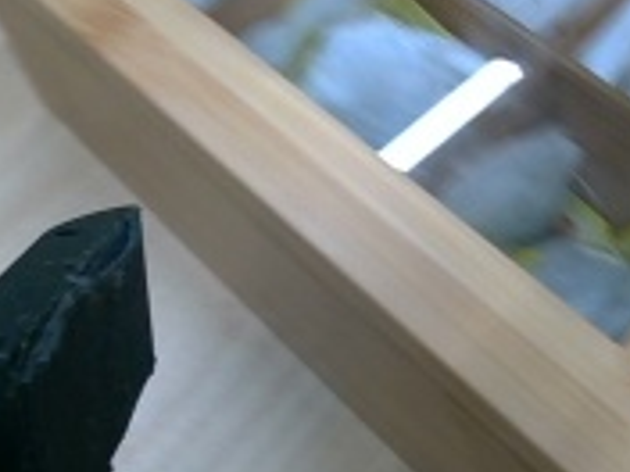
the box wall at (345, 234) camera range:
15.5 centimetres.
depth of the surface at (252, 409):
22.1 centimetres.
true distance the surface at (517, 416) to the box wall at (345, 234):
4.8 centimetres.
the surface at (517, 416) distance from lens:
13.5 centimetres.
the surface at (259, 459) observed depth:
21.3 centimetres.
